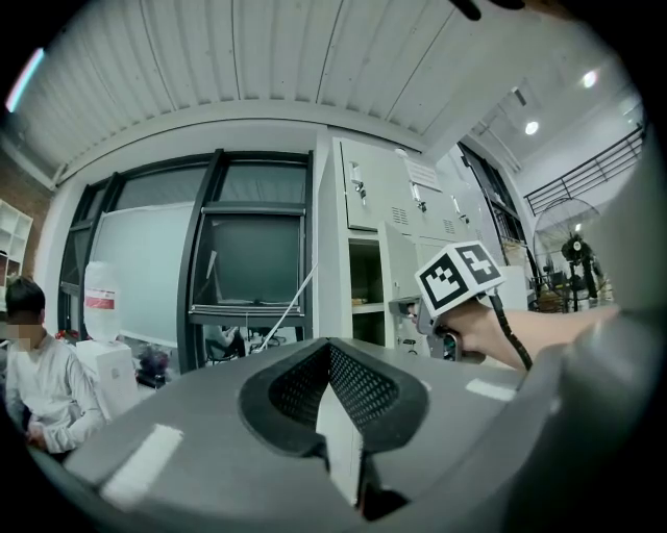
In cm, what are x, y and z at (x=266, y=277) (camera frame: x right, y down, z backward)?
(-52.0, 9.6, -119.9)

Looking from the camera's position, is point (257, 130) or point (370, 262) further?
point (257, 130)

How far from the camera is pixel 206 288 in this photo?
107.8 centimetres

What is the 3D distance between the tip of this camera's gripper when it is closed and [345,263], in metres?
0.346

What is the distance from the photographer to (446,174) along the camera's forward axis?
0.718 metres

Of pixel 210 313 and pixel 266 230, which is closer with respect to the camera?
pixel 210 313

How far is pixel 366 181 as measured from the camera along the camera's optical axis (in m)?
0.523

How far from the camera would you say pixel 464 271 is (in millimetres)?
142

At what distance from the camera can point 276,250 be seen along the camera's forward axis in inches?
48.42

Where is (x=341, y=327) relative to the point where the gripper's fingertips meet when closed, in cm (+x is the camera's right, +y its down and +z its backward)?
(1.9, 11.7, -30.3)

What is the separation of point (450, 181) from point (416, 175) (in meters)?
0.302

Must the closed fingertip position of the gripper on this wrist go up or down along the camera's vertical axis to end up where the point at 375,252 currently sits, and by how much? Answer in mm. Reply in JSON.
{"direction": "up", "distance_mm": 110}

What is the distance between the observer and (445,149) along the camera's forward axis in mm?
1267

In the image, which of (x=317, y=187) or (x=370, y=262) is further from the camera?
(x=317, y=187)

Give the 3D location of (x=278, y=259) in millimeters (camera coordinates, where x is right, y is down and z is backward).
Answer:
(-423, -46, -1225)

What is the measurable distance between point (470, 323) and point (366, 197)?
469mm

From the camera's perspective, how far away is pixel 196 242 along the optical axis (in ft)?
3.180

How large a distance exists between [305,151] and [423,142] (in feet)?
4.365

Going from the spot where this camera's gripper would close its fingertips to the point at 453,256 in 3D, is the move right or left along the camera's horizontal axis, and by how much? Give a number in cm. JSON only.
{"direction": "right", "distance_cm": 13.2}

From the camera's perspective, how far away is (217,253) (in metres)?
1.134

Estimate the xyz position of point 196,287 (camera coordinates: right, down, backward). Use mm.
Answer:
(-996, 166, -945)

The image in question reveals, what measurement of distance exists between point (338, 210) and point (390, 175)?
309 mm

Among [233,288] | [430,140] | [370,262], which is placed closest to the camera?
[370,262]

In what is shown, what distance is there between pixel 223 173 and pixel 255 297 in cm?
128.4

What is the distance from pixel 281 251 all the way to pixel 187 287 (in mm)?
759

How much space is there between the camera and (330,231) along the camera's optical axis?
22.22 inches

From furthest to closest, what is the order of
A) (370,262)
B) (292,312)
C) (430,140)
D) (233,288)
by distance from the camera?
1. (430,140)
2. (233,288)
3. (292,312)
4. (370,262)
